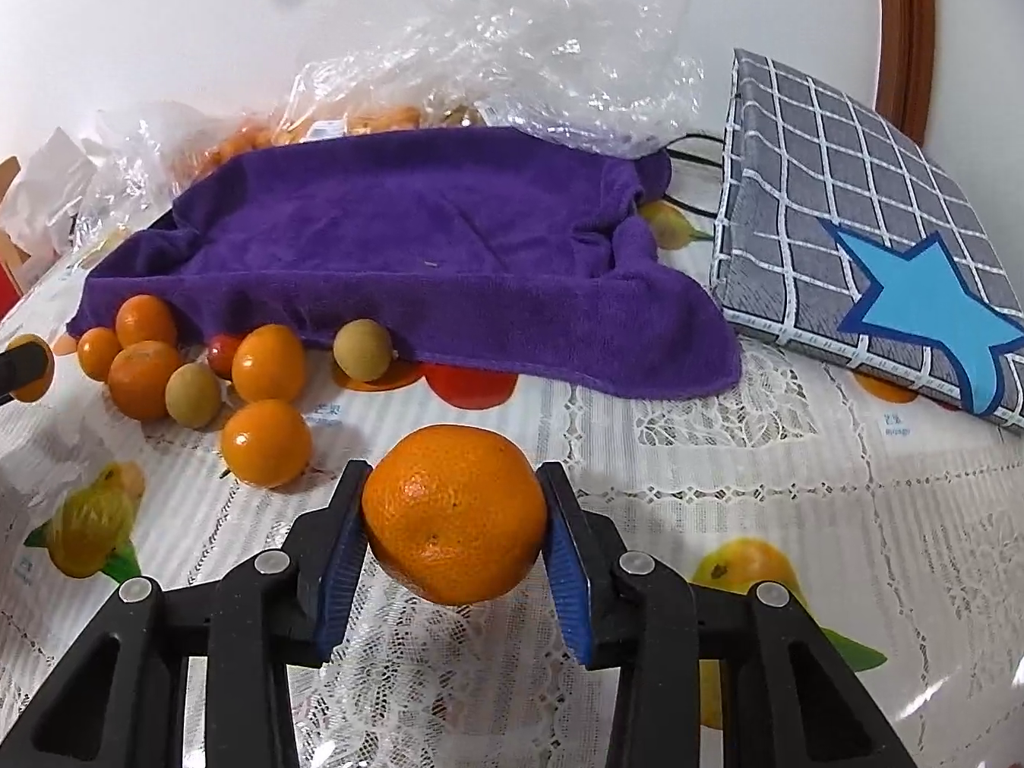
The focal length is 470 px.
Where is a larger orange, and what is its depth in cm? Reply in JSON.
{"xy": [451, 507], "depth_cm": 9.0}
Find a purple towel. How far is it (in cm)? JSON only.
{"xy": [506, 250], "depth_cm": 24.8}
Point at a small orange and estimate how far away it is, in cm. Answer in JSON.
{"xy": [265, 439], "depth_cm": 14.8}
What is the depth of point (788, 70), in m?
0.278
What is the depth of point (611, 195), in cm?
23.1
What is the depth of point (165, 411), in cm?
18.5
